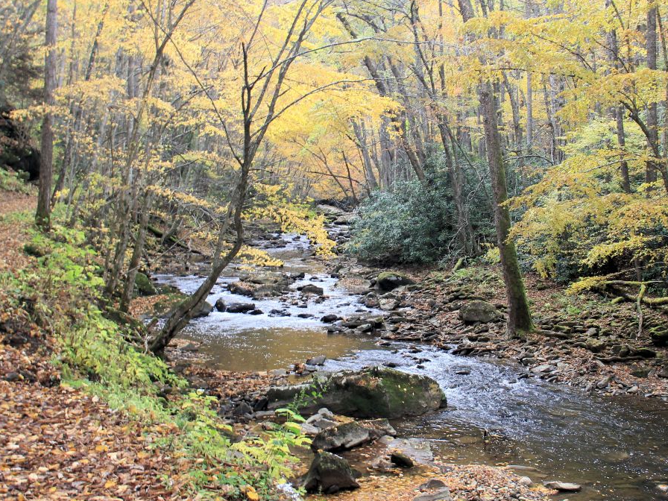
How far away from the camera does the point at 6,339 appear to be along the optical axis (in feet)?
24.8

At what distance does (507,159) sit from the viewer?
2133cm

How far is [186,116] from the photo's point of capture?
41.8 ft

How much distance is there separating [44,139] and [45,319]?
7465 millimetres

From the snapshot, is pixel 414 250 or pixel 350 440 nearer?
pixel 350 440

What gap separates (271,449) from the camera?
199 inches

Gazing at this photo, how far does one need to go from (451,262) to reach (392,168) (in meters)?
12.2

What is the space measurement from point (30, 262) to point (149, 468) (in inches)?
284

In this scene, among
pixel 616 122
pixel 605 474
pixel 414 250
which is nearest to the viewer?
pixel 605 474

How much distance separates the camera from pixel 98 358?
807 cm

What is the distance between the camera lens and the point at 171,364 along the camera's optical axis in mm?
10729

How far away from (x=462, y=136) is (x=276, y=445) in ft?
70.7

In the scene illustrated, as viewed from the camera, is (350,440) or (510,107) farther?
(510,107)

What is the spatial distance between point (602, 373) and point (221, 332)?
8.55m

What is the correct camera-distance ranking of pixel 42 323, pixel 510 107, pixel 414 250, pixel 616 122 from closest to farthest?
1. pixel 42 323
2. pixel 616 122
3. pixel 414 250
4. pixel 510 107

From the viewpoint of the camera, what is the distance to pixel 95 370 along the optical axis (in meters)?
7.92

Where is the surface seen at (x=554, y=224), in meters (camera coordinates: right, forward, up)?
(4.17, 11.31, 0.49)

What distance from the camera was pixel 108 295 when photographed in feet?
40.3

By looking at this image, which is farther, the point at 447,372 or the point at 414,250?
the point at 414,250

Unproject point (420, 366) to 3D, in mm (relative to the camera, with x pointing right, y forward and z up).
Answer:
(1706, 11817, -2265)

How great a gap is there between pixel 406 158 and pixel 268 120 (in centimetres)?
1940

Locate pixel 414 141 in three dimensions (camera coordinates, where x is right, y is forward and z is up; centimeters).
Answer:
(328, 2435, 440)

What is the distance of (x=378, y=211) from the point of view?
24.7 meters
